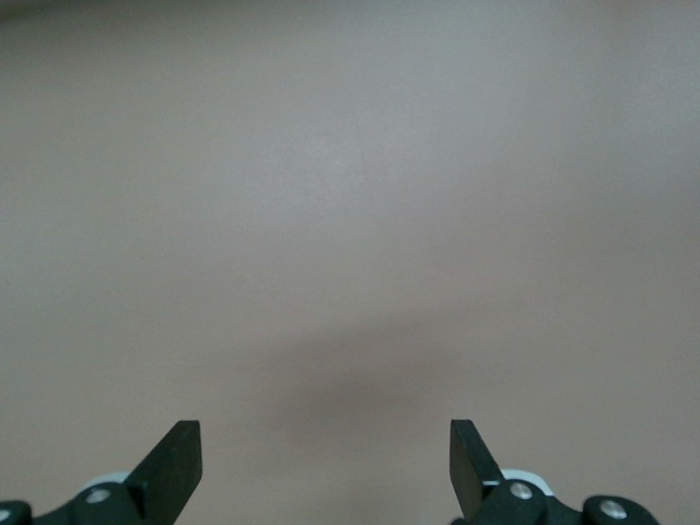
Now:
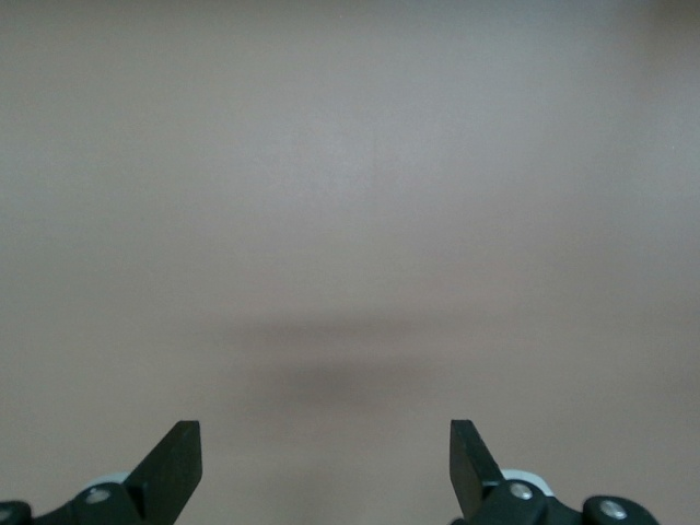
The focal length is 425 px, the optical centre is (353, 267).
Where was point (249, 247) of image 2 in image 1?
[254, 266]
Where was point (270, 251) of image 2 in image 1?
[276, 265]
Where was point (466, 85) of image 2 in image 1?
[440, 60]
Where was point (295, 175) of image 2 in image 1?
[286, 184]
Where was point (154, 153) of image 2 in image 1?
[142, 190]
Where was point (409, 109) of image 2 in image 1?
[387, 96]
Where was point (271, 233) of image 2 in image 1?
[273, 247]
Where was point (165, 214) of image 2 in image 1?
[164, 249]
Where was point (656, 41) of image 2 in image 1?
out of view
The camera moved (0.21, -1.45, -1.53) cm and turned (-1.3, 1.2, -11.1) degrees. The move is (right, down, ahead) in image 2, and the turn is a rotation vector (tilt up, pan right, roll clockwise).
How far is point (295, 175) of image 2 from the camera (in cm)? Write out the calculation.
In image 1: (286, 184)
Lens distortion: small
Without the rotation = (286, 184) rotated by (1.3, -1.2, 11.1) degrees = (295, 161)
Disparity in y = 161 - 175 = -14 px
Pixels from centre = 161 - 267 = -106 px
Depth = (focal length * move down - pixels from centre * move ahead) / disparity = (425 * (-1.45) - (-106) * (-1.53)) / (-14) = (-616.25 - 162.18) / (-14) = -778.43 / (-14) = 55.6 cm
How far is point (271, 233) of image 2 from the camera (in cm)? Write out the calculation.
In image 1: (273, 247)
Lens distortion: small
Without the rotation = (273, 247) rotated by (1.3, -1.2, 11.1) degrees = (270, 221)
Disparity in y = 221 - 233 = -12 px
Pixels from centre = 221 - 267 = -46 px
Depth = (focal length * move down - pixels from centre * move ahead) / disparity = (425 * (-1.45) - (-46) * (-1.53)) / (-12) = (-616.25 - 70.38) / (-12) = -686.63 / (-12) = 57.2 cm
